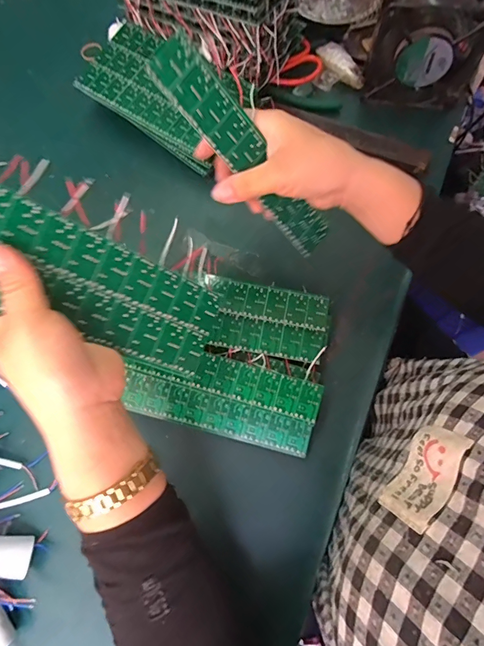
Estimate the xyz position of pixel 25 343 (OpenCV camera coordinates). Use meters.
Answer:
(-0.120, 0.011, 0.215)

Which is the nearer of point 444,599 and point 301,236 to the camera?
point 444,599

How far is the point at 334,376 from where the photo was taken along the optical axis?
397mm

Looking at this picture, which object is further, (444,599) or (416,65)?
(416,65)

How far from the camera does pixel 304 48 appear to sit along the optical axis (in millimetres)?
534

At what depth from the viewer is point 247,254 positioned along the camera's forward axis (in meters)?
0.45

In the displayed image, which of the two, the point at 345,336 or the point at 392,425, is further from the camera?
the point at 345,336

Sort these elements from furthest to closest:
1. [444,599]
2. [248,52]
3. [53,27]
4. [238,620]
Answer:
1. [53,27]
2. [248,52]
3. [238,620]
4. [444,599]

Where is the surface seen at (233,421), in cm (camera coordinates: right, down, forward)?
(-0.8, 9.6, 37.8)

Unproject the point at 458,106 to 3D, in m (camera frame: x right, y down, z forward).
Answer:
(0.285, -0.283, 0.508)

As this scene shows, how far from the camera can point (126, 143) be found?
1.611 feet

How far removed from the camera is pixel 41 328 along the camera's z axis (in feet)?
0.71

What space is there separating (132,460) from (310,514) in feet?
0.64

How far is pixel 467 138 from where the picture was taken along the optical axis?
2.403 ft

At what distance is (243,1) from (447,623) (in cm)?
52.7

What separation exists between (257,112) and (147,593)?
352 mm

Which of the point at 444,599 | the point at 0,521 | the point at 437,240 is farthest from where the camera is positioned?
the point at 0,521

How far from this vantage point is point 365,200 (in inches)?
12.42

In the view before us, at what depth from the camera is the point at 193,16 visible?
451 mm

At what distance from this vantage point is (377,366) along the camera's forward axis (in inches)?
15.70

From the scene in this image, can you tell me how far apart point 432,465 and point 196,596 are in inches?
6.78

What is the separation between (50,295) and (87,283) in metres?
0.02

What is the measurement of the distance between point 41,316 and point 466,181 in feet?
2.64
